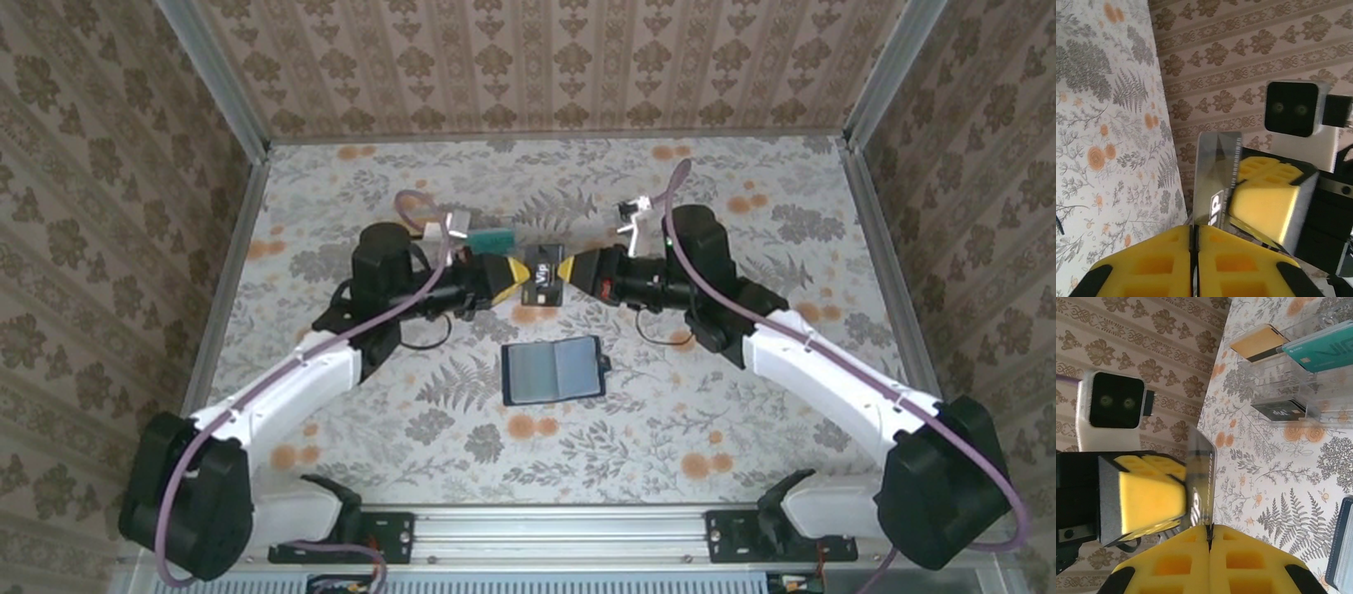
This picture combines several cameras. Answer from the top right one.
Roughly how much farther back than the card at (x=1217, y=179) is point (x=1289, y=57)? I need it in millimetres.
561
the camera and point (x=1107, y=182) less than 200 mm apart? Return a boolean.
False
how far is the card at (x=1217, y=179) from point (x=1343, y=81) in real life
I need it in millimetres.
668
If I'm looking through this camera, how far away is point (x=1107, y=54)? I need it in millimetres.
446
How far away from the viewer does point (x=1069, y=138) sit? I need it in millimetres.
327
